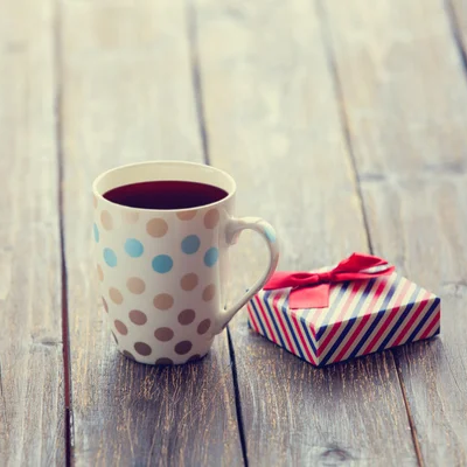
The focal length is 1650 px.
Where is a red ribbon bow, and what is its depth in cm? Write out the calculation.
Position in the image: (322, 280)
Endpoints: (265, 290), (388, 263)
Size in the image = sqrt((388 - 265)^2 + (290 - 263)^2) = 126 px
Real size: about 7.8 cm
Distance = focal length * real size / size in the image = 1650 * 7.8 / 126 = 102.1 cm
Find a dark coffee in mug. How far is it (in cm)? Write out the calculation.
Position in the image: (166, 195)
Endpoints: (104, 195), (227, 194)
Size in the image = sqrt((227 - 104)^2 + (195 - 194)^2) = 123 px
Real size: about 7.5 cm
Distance = focal length * real size / size in the image = 1650 * 7.5 / 123 = 100.6 cm
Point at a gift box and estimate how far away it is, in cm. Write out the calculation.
Position in the image: (343, 309)
Endpoints: (248, 314), (439, 307)
Size in the image = sqrt((439 - 248)^2 + (314 - 307)^2) = 191 px
Real size: about 11.8 cm
Distance = focal length * real size / size in the image = 1650 * 11.8 / 191 = 101.9 cm
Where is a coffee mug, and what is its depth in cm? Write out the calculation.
Position in the image: (169, 257)
Endpoints: (169, 161), (169, 362)
Size in the image = 362 - 161 = 201 px
Real size: about 12.0 cm
Distance = focal length * real size / size in the image = 1650 * 12.0 / 201 = 98.5 cm
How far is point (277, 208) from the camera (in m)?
1.254
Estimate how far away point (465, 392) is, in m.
0.977
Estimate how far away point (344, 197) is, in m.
1.270
